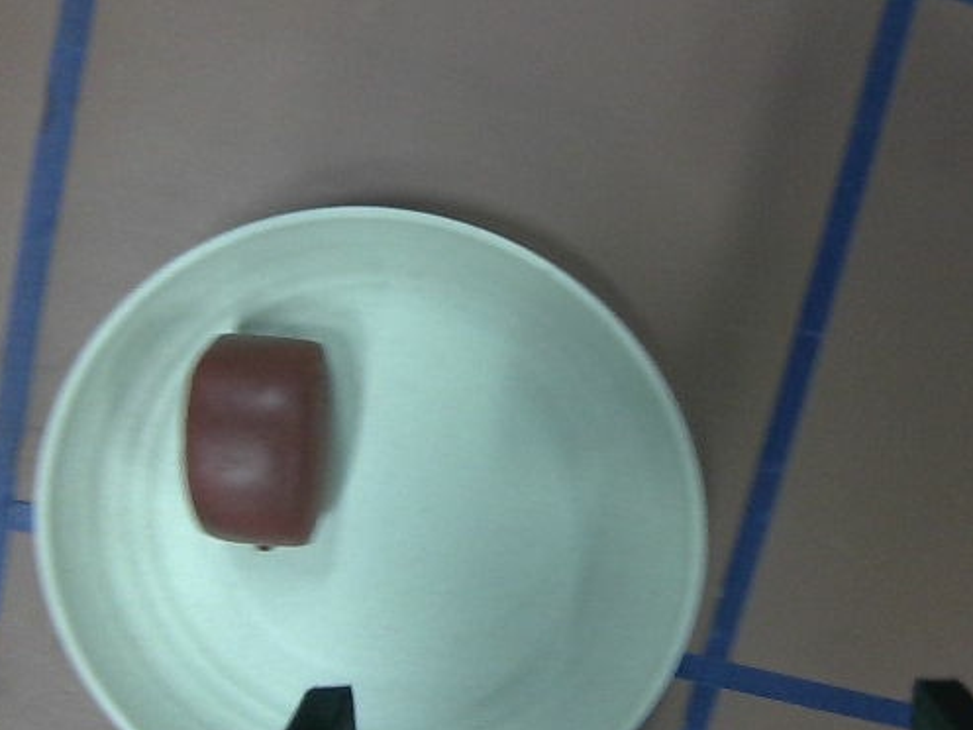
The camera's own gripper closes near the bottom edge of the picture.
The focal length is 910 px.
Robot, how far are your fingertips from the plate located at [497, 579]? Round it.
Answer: Around 6 in to the plate located at [497, 579].
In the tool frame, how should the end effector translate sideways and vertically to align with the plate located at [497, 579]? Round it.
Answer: Go 1 in left and 1 in down.
